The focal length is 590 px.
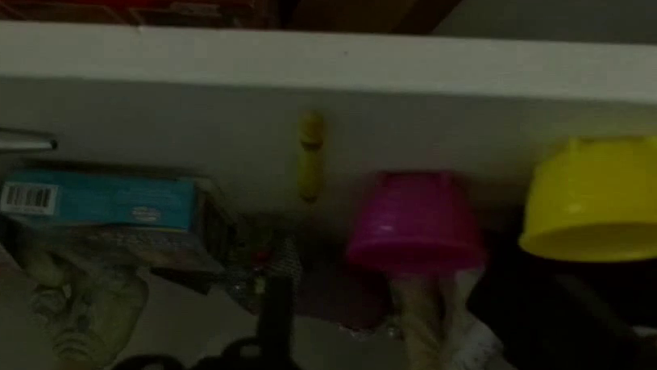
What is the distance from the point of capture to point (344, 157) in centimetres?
24.3

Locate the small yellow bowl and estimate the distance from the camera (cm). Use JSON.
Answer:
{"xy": [613, 200], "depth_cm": 19.1}

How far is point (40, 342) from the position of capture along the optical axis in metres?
0.56

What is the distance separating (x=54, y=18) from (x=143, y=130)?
219 mm

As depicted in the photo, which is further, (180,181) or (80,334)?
(80,334)

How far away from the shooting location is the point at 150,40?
8.01 inches

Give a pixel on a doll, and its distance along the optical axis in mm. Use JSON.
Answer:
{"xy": [438, 364], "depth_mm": 325}

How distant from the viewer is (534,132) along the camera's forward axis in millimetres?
212

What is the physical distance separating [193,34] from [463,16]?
449 mm

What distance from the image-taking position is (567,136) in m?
0.21

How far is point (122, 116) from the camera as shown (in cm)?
22.2

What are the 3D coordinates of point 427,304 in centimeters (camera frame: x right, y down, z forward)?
(5.8, 7.0, 34.4)

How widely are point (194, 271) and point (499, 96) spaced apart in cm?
20.9

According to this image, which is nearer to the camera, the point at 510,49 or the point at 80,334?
the point at 510,49

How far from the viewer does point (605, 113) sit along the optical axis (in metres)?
0.20

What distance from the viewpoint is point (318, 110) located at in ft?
0.69

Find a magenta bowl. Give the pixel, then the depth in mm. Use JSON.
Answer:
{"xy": [416, 220], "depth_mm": 231}

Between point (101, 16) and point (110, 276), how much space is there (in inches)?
6.80

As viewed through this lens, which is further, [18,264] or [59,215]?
[18,264]

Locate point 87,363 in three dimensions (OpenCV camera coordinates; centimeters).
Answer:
(-15.6, 11.6, 37.3)
